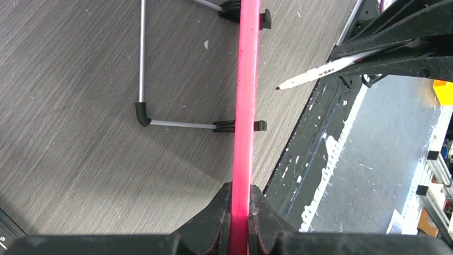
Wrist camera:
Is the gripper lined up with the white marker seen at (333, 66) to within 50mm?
no
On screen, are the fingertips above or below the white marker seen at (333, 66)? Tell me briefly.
In the picture, the fingertips are below the white marker seen at (333, 66).
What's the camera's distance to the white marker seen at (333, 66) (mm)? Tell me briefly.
259mm from the camera.
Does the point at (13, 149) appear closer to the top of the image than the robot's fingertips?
Yes.
